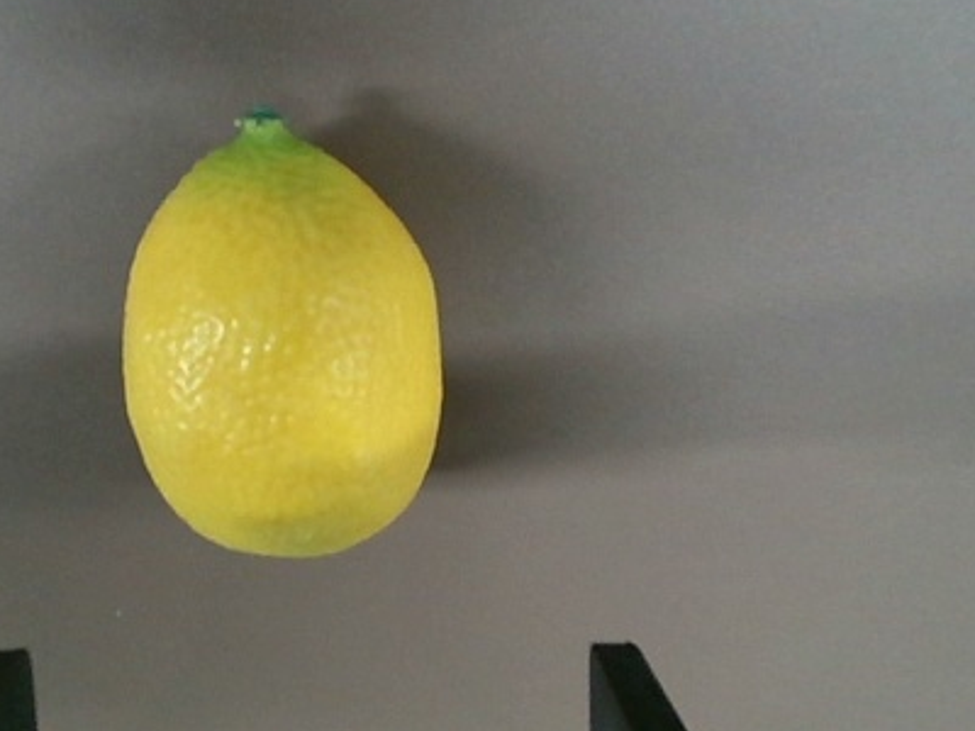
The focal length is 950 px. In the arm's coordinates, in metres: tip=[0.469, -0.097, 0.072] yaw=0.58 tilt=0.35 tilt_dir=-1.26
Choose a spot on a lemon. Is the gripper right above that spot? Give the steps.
Lemon: pixel (281, 330)
Going straight down, the gripper lands at: (332, 561)
Error right in the picture ≈ -0.007 m
Error up in the picture ≈ 0.053 m
Picture right, in the arm's axes = (cos(yaw), sin(yaw)) = (cos(0.58), sin(0.58)) = (0.836, 0.548)
Picture up, in the arm's axes = (-sin(yaw), cos(yaw)) = (-0.548, 0.836)
Move = error right × picture right + error up × picture up = -0.007 × (0.836, 0.548) + 0.053 × (-0.548, 0.836) = (-0.035, 0.040) m
Goal = tip + move = (0.469, -0.097) + (-0.035, 0.040) = (0.434, -0.057) m
Distance to move = √((-0.035)² + 0.040²) = 0.053 m
Lined up (within 0.02 m)? 0.053 ≥ 0.02, so no
